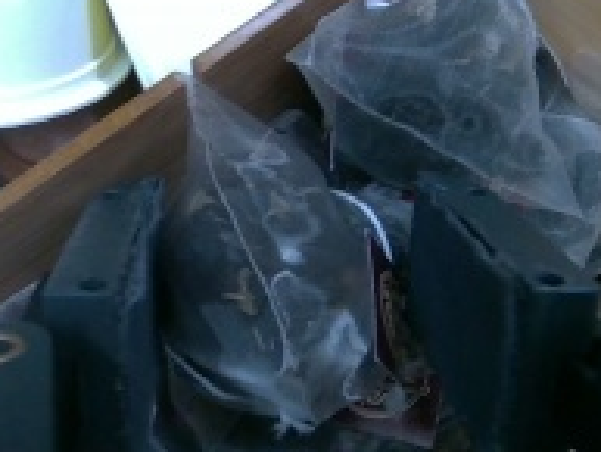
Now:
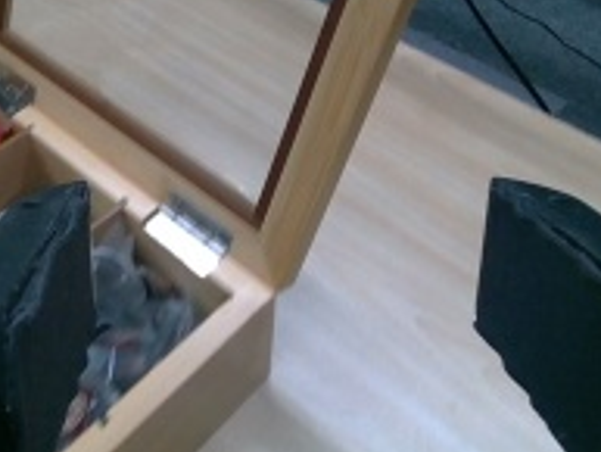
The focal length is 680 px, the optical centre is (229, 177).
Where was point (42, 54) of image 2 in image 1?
out of view
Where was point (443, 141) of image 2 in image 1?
out of view
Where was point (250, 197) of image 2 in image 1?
out of view
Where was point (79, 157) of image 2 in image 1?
out of view
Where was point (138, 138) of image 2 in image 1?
out of view
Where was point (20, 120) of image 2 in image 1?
out of view
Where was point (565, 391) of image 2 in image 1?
on the gripper
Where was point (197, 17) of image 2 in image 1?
out of view
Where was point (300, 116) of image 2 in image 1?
out of view
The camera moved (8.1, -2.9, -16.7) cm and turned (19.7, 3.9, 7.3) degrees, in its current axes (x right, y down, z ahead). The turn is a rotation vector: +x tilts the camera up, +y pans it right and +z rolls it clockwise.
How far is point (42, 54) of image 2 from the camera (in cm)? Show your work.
In image 1: out of view, so can't triangulate
Estimated depth ≈ 34.4 cm
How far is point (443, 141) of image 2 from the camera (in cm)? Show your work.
In image 1: out of view, so can't triangulate
Estimated depth ≈ 42.6 cm
